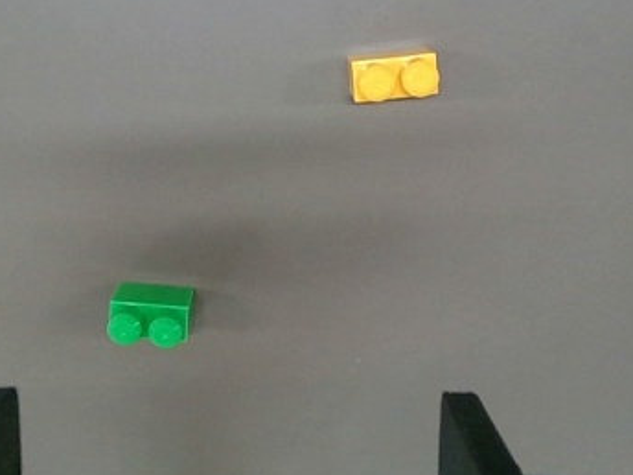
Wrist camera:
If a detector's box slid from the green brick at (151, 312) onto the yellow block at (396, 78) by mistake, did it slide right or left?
right

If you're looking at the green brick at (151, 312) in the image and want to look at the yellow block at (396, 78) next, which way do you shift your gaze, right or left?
right

